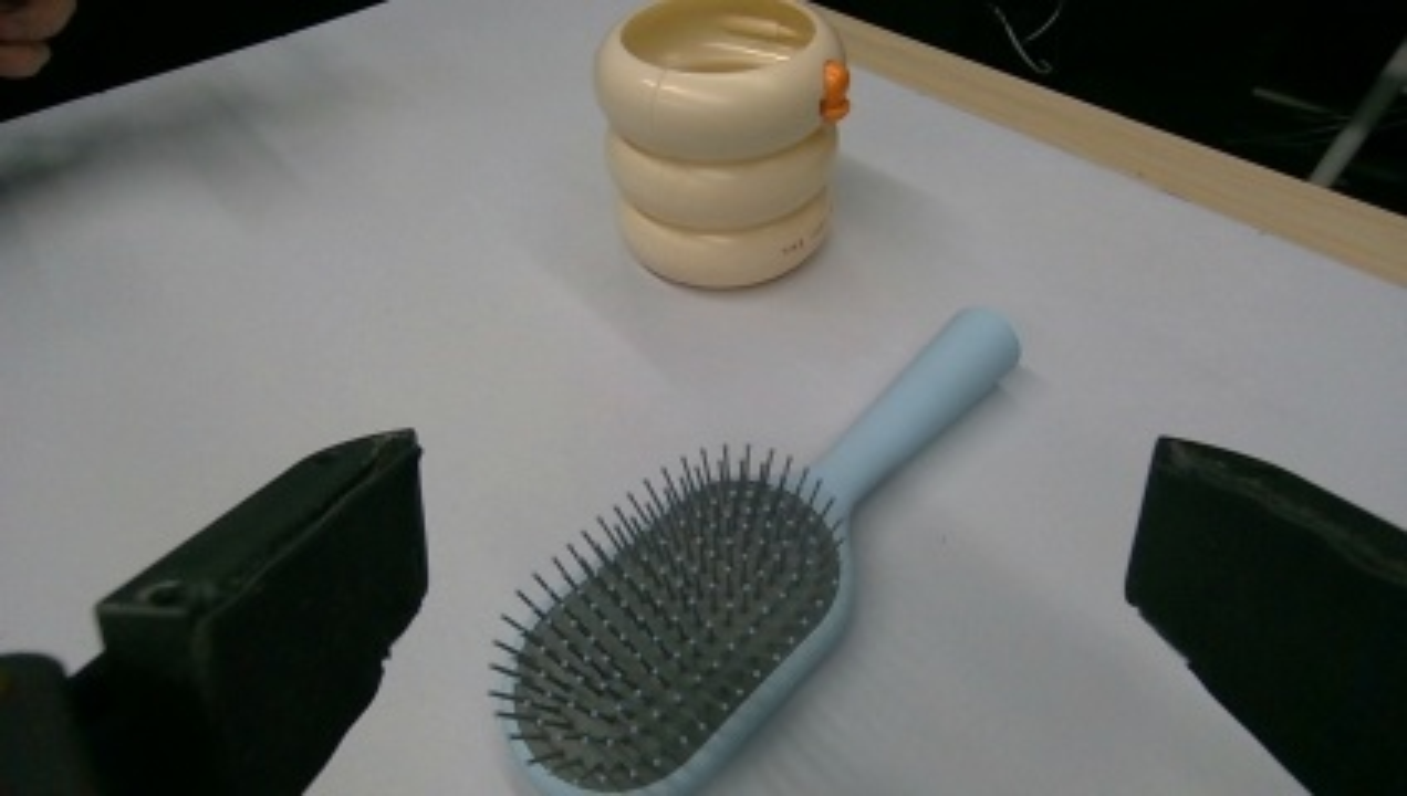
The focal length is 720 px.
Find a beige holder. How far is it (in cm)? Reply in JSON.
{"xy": [721, 137], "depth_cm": 27.1}
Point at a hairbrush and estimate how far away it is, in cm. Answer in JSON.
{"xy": [681, 621], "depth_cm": 20.9}
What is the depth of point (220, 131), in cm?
45.7
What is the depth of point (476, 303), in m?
0.336
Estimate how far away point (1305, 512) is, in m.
0.066
